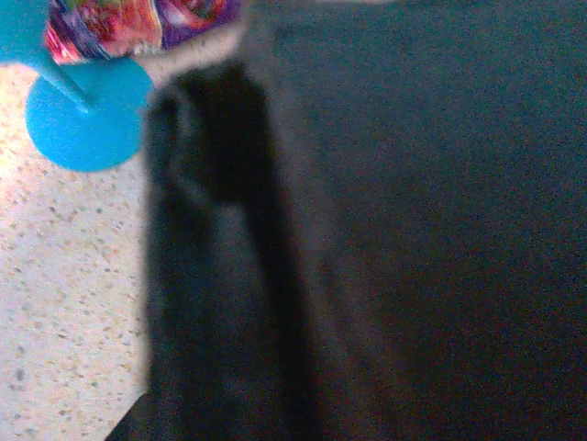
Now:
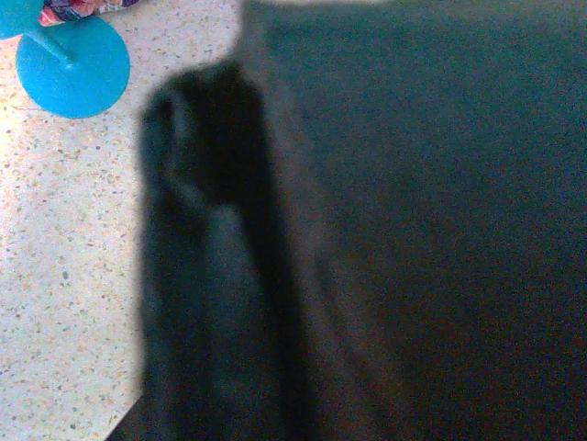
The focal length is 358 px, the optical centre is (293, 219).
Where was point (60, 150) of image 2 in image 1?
[52, 208]
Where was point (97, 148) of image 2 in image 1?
[98, 211]
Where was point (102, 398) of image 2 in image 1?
out of view
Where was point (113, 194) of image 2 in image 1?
[105, 272]
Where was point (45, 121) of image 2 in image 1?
[43, 171]
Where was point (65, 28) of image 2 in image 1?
[90, 68]
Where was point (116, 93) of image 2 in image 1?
[135, 145]
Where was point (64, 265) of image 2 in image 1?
[23, 359]
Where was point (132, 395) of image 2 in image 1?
out of view
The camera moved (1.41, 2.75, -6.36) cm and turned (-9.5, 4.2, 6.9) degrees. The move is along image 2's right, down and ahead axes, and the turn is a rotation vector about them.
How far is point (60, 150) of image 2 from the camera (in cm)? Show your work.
Same point in image 1: (52, 208)
Lens distortion: small
With the camera's turn undone = (52, 208) rotated by (9.5, -4.2, -6.9) degrees = (5, 179)
Shift in x = 5 - 60 = -55 px
Pixels from centre = 5 - 293 = -288 px
Depth = (focal length * move right - pixels from centre * move ahead) / shift = (358 * 1.41 - (-288) * (-6.36)) / (-55) = (504.78 - 1831.68) / (-55) = -1326.9 / (-55) = 24.1 cm
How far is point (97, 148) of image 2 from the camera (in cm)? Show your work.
Same point in image 1: (98, 211)
Lens distortion: small
With the camera's turn undone = (98, 211) rotated by (9.5, -4.2, -6.9) degrees = (57, 176)
Shift in x = 57 - 97 = -40 px
Pixels from centre = 57 - 293 = -236 px
Depth = (focal length * move right - pixels from centre * move ahead) / shift = (358 * 1.41 - (-236) * (-6.36)) / (-40) = (504.78 - 1500.96) / (-40) = -996.18 / (-40) = 24.9 cm
